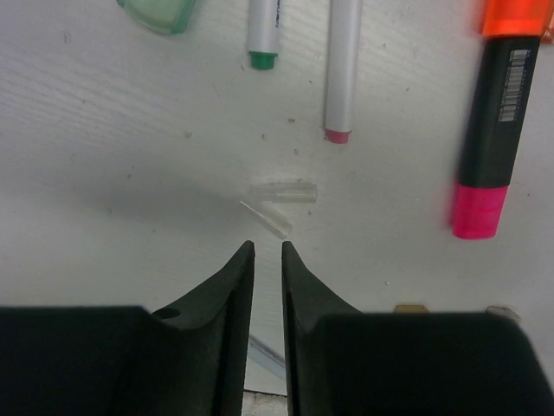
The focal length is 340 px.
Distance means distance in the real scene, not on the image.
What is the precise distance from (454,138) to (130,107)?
0.542ft

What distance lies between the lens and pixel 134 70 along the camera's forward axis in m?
0.147

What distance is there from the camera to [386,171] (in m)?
0.184

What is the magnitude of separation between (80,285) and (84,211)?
47 millimetres

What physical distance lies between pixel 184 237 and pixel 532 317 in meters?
0.259

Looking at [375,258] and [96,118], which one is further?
[375,258]

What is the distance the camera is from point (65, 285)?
0.186 m

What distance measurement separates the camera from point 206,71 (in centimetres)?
15.1

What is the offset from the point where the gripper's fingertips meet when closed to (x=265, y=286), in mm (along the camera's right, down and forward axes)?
(-2, 21, 56)

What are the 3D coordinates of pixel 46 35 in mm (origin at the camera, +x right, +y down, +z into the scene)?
(-97, -72, 137)

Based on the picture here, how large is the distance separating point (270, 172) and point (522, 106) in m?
0.129

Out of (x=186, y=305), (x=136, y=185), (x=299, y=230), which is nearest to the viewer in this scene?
(x=186, y=305)

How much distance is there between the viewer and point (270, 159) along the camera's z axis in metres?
0.172

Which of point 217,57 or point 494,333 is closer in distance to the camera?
point 494,333

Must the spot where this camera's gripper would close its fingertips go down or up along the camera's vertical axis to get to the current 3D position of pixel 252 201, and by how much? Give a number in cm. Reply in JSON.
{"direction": "up", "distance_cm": 2.9}

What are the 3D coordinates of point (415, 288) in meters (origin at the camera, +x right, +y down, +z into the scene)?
(0.088, 0.051, 0.222)

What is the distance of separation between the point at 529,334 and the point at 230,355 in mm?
279

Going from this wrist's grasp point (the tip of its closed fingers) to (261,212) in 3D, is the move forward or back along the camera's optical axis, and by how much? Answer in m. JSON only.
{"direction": "forward", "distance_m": 0.036}

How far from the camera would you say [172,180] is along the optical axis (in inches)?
6.68

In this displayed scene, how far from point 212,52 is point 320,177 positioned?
0.261ft

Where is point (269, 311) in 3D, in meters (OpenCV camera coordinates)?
(-0.008, 0.064, 0.213)

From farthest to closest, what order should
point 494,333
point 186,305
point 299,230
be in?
point 299,230, point 186,305, point 494,333

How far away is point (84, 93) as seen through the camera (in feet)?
0.484

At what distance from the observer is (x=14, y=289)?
0.182 metres

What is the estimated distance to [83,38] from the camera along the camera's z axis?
0.457 feet

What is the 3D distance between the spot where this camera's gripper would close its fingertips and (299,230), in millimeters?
49
